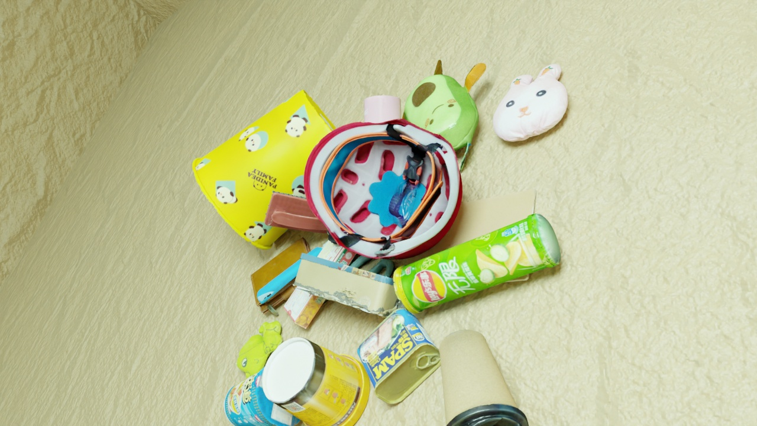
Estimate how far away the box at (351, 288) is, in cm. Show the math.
Opposite edges: (298, 271), (397, 302)
True size ≈ 15.8 cm
Apparent size = √((397 − 298)² + (302 − 271)²) = 104 px
Focal length ≈ 540 px
Depth = focal length × true size ÷ apparent size = 540 × 15.8 ÷ 104 = 82.0 cm
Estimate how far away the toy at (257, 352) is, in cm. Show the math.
Opposite edges: (280, 324), (240, 369)
True size ≈ 10.7 cm
Apparent size = √((280 − 240)² + (369 − 324)²) = 60 px
Depth = focal length × true size ÷ apparent size = 540 × 10.7 ÷ 60 = 96.3 cm
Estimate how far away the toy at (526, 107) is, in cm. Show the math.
Opposite edges: (492, 120), (567, 93)
True size ≈ 12.7 cm
Apparent size = √((567 − 492)² + (120 − 93)²) = 80 px
Depth = focal length × true size ÷ apparent size = 540 × 12.7 ÷ 80 = 85.7 cm
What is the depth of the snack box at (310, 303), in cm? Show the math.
Opposite edges: (341, 246), (293, 321)
True size ≈ 15.4 cm
Apparent size = √((341 − 293)² + (321 − 246)²) = 89 px
Depth = focal length × true size ÷ apparent size = 540 × 15.4 ÷ 89 = 93.4 cm
